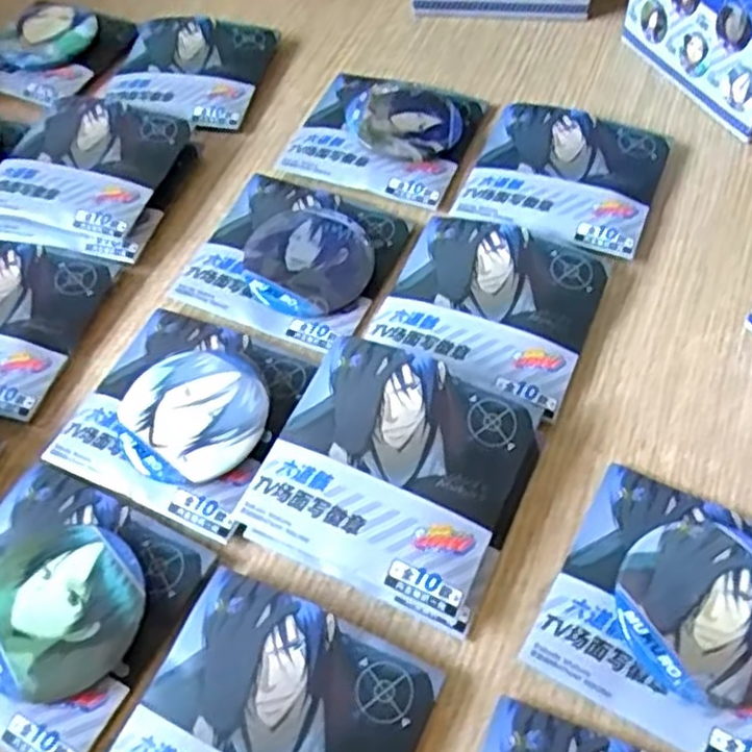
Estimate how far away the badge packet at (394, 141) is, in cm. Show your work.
Opposite edges: (276, 166), (486, 104)
Physical size ≈ 11.0 cm
Apparent size = √((486 - 276)² + (166 - 104)²) = 219 px
Focal length ≈ 760 px
Distance from the camera = focal length × physical size / apparent size = 760 × 11.0 / 219 = 38.2 cm
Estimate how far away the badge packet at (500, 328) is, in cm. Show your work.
Opposite edges: (402, 269), (583, 348)
Physical size ≈ 8.1 cm
Apparent size = √((583 - 402)² + (348 - 269)²) = 197 px
Distance from the camera = focal length × physical size / apparent size = 760 × 8.1 / 197 = 31.2 cm
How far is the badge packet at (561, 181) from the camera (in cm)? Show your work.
Opposite edges: (480, 152), (652, 199)
Physical size ≈ 8.4 cm
Apparent size = √((652 - 480)² + (199 - 152)²) = 178 px
Distance from the camera = focal length × physical size / apparent size = 760 × 8.4 / 178 = 35.9 cm
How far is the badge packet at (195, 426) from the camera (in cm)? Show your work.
Opposite edges: (54, 438), (235, 529)
Physical size ≈ 7.8 cm
Apparent size = √((235 - 54)² + (529 - 438)²) = 203 px
Distance from the camera = focal length × physical size / apparent size = 760 × 7.8 / 203 = 29.2 cm
